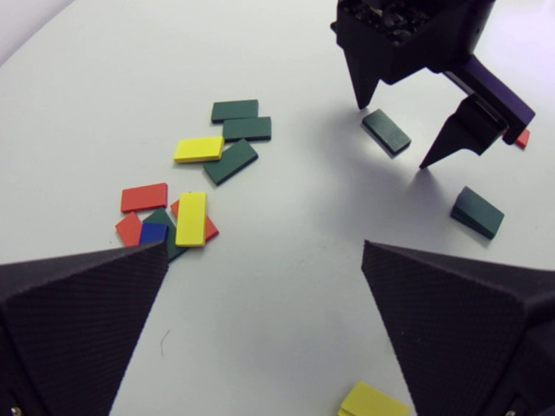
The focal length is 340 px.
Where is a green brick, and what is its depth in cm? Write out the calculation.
Pixel: (242, 108)
Opposite edges: (212, 113), (258, 108)
Span in the image = √((258 - 212)² + (113 - 108)²) = 46 px
True span ≈ 4.2 cm
Depth = focal length · true span / span in the image = 340 · 4.2 / 46 = 31.0 cm
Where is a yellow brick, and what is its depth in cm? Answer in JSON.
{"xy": [197, 150], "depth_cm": 27.6}
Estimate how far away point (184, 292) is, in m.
0.23
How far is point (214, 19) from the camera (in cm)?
38.8
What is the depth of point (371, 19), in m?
0.14
